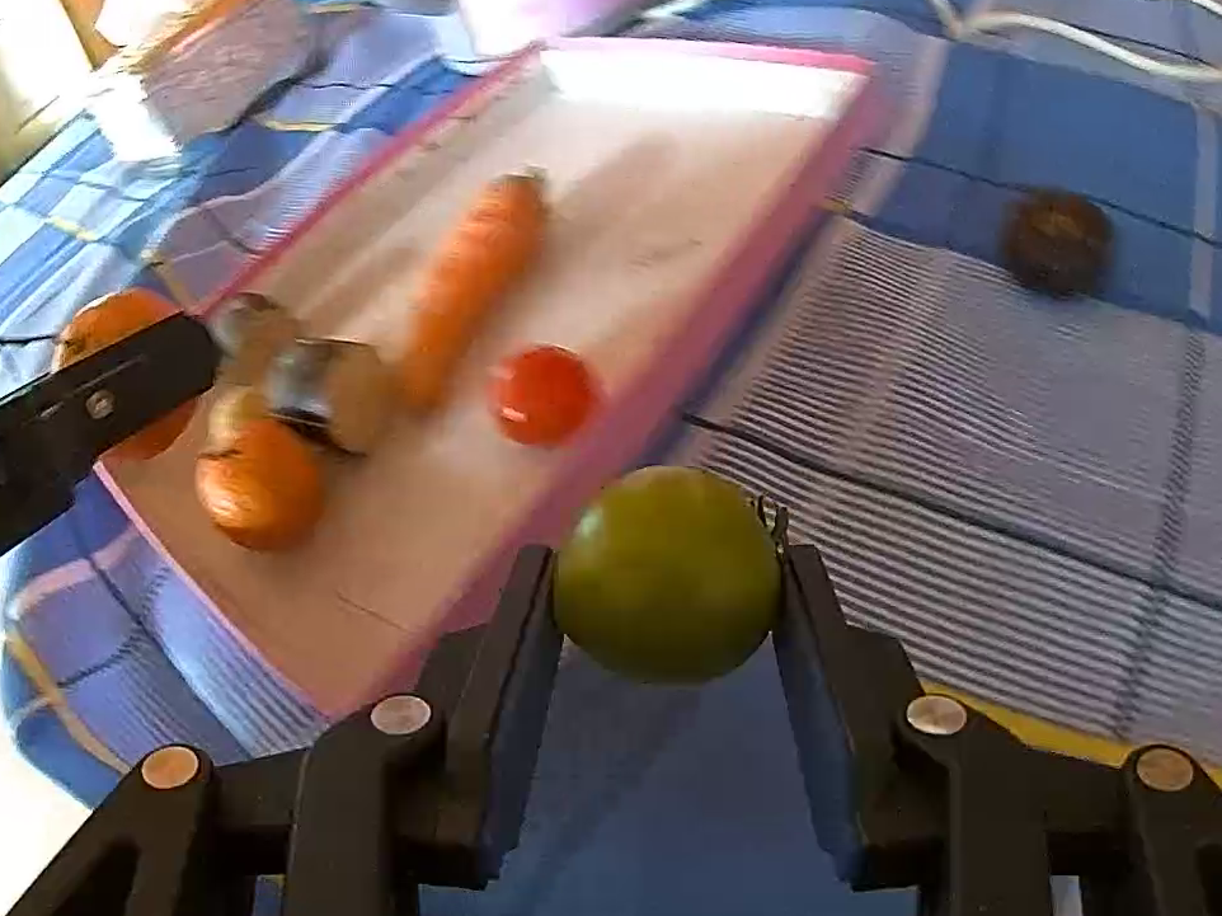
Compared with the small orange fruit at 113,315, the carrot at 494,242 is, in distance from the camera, farther.
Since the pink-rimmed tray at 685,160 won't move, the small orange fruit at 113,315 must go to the right in the image to meet it.
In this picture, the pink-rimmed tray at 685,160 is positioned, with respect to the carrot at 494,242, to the right.
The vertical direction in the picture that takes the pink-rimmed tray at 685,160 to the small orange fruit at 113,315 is down.
